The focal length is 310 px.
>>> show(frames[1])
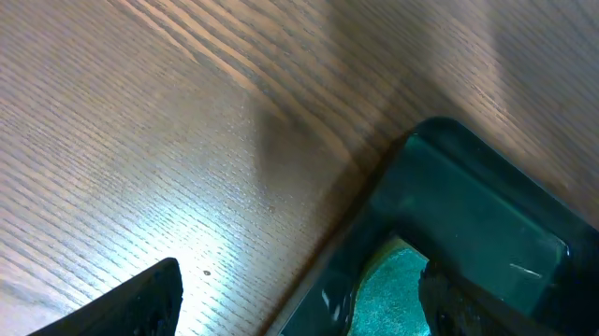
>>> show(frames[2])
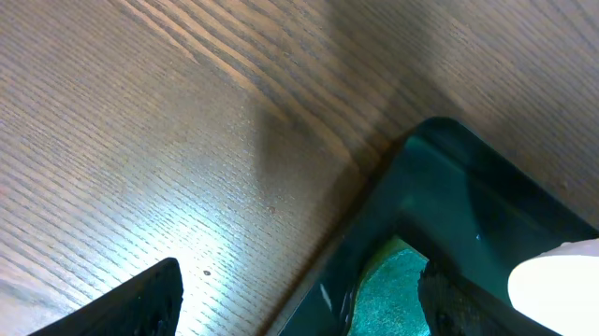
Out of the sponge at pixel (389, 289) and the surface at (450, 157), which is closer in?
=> The sponge at pixel (389, 289).
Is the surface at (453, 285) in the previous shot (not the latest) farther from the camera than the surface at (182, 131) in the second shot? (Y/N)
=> N.
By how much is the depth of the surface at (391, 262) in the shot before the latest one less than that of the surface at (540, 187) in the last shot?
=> 4 centimeters.
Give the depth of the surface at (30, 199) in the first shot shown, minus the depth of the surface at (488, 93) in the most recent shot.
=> -4 centimeters.
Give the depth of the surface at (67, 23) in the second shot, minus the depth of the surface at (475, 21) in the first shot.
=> -4 centimeters.
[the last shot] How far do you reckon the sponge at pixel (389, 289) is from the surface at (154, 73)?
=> Roughly 21 centimeters.
